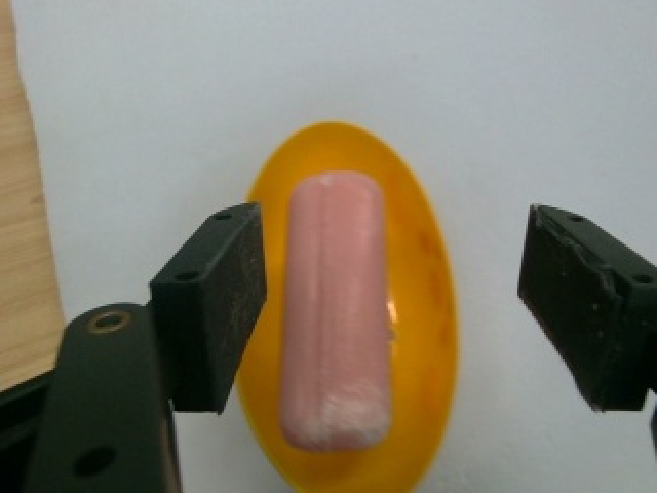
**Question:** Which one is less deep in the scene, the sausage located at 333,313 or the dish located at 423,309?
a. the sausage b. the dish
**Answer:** a.

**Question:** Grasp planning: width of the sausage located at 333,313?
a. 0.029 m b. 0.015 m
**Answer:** a.

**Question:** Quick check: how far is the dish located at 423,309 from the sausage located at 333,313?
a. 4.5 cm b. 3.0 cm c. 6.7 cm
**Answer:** a.

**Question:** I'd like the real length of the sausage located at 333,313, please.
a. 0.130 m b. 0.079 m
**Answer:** b.

